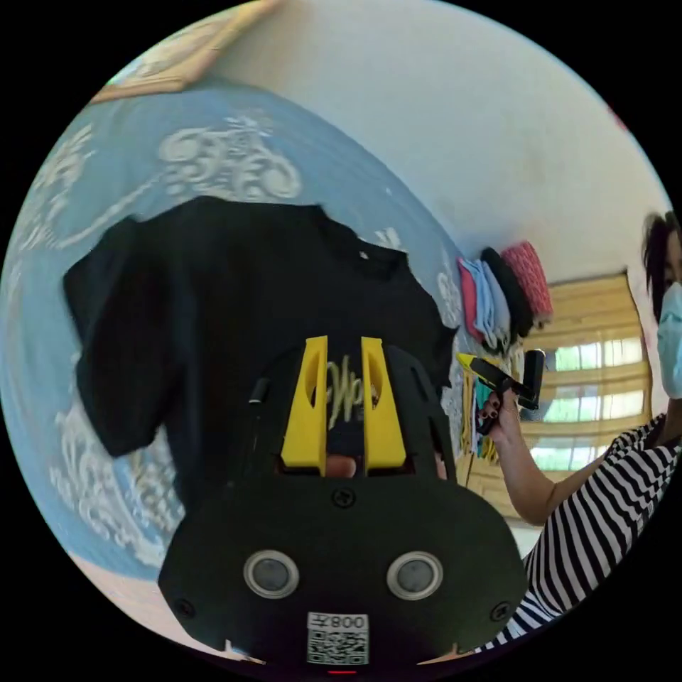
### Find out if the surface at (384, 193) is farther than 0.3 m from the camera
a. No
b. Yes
b

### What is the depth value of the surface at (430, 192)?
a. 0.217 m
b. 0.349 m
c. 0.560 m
c

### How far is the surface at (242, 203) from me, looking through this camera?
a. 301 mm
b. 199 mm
b

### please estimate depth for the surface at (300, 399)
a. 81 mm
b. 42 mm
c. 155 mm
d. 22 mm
a

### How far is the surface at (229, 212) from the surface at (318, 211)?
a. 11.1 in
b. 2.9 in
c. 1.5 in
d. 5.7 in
d

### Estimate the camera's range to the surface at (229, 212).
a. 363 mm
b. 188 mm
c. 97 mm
b

